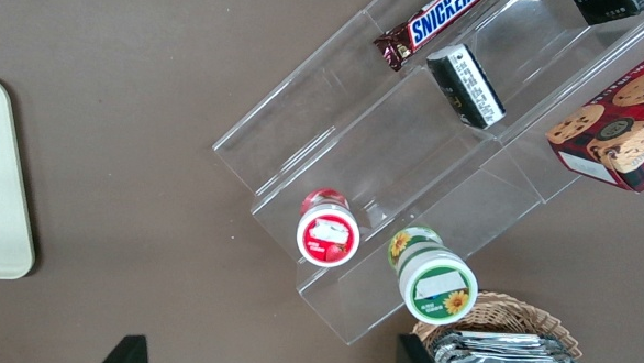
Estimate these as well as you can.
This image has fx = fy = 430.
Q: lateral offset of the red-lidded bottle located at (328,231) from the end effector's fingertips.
right: 3 cm
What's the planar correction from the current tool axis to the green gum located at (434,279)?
right: 11 cm; down: 3 cm
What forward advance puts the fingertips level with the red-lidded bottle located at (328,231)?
22 cm
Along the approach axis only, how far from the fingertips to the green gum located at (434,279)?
15 cm
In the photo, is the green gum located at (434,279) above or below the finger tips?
above
